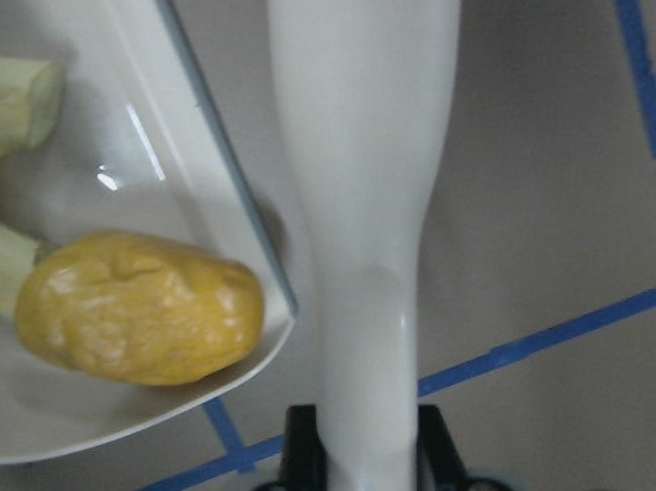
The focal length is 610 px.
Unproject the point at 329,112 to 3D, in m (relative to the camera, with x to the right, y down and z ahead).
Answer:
(0.000, -0.026, 0.119)

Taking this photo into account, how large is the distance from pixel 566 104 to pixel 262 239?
15.1 cm

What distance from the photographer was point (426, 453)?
0.443 feet

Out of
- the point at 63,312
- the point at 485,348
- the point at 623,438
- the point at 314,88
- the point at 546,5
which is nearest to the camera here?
the point at 314,88

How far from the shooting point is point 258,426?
0.32 m

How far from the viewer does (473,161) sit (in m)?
0.28

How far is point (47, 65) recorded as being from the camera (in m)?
0.24

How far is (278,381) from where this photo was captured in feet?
1.02

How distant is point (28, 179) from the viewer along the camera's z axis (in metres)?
0.27

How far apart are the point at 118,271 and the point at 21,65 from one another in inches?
3.58

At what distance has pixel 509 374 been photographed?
0.32 metres

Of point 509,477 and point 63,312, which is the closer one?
point 63,312

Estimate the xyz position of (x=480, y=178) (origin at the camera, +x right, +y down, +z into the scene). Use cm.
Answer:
(7.0, -3.1, 28.3)

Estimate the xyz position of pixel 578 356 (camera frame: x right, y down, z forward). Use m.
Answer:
(0.127, 0.056, 0.315)

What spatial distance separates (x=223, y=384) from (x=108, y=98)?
13.3 centimetres

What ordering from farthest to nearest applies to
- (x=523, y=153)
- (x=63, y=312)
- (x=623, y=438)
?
(x=623, y=438) > (x=523, y=153) > (x=63, y=312)

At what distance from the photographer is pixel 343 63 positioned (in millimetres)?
116

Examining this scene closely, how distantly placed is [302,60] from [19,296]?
178 millimetres

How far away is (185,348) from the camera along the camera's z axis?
0.24m

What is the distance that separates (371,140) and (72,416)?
0.23m

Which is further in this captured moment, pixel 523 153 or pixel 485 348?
pixel 485 348

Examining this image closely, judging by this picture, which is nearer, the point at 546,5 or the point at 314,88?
the point at 314,88

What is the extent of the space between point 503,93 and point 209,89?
0.13 metres
